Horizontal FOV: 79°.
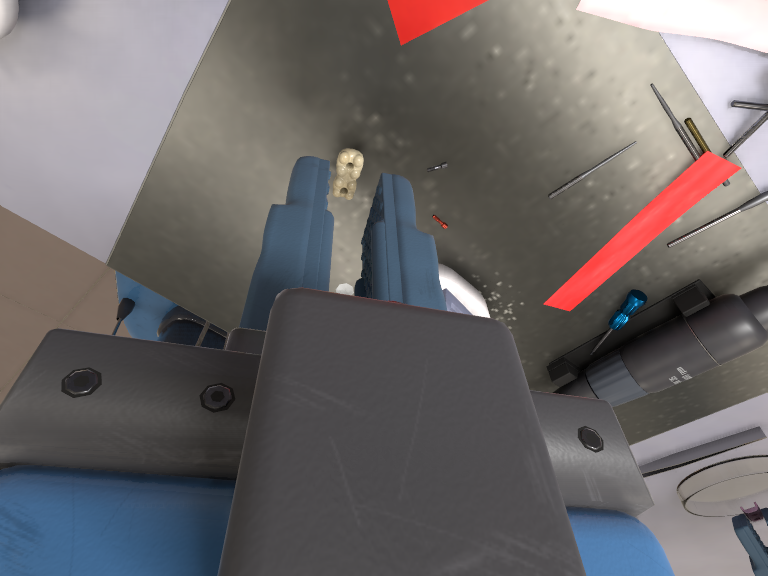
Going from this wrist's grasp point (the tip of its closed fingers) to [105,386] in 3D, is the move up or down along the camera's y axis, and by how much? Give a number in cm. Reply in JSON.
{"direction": "down", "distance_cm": 4.2}

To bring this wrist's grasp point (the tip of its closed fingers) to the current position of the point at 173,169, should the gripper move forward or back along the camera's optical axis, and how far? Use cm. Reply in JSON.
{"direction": "forward", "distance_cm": 2.5}

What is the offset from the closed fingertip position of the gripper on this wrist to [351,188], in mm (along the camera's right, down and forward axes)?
(0, -9, 21)

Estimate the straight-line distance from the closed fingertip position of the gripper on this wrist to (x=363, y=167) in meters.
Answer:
0.032

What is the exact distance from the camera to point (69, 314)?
1369 millimetres

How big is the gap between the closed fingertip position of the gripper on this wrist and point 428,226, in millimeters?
56

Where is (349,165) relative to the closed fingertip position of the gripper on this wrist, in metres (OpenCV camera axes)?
(-0.001, -0.017, 0.019)

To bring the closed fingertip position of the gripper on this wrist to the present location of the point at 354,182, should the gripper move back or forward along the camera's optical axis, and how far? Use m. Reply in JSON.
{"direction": "forward", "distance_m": 0.020}

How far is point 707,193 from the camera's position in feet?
0.629

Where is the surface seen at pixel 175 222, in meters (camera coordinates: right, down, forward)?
(-0.089, -0.028, 0.197)

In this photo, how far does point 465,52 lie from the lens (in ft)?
0.504

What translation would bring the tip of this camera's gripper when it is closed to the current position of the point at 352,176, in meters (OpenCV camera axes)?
(0.001, -0.013, 0.017)

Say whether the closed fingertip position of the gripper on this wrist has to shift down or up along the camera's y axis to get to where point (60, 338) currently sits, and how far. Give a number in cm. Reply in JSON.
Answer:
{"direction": "down", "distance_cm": 3.6}

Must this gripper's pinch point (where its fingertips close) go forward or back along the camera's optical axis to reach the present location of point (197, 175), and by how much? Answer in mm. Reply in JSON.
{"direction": "forward", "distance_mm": 27}

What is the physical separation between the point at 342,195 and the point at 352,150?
0.060 feet

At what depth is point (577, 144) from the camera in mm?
177

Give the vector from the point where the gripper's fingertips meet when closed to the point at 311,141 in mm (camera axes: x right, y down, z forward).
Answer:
(-15, -26, 18)

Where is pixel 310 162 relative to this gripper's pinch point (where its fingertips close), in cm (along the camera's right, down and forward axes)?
(-1.0, -0.9, -1.7)
